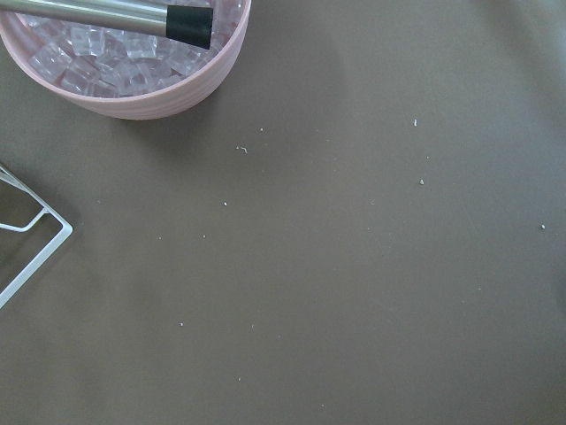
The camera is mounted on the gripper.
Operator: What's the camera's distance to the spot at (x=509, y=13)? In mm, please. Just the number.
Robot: 423
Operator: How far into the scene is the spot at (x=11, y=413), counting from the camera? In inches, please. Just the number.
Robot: 13.0
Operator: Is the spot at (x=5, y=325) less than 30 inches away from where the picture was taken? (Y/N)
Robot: Y
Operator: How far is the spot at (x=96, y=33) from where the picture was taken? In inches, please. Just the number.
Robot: 13.6
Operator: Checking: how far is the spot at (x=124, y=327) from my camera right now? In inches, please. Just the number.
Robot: 13.7
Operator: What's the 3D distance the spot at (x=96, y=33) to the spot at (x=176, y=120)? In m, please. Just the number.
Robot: 0.096
